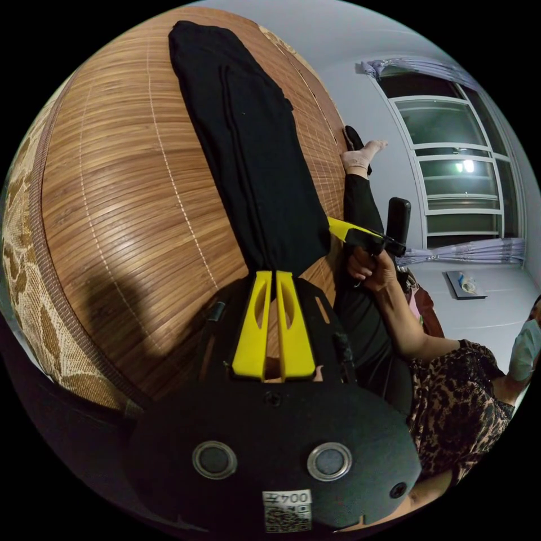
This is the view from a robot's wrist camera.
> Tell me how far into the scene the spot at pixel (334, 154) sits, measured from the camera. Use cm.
44.8
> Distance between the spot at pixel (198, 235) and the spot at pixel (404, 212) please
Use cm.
32.3
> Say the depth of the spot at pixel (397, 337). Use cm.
31.3
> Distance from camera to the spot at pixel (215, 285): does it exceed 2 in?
yes
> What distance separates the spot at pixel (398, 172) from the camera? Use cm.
125.4
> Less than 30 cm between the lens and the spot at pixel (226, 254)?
yes
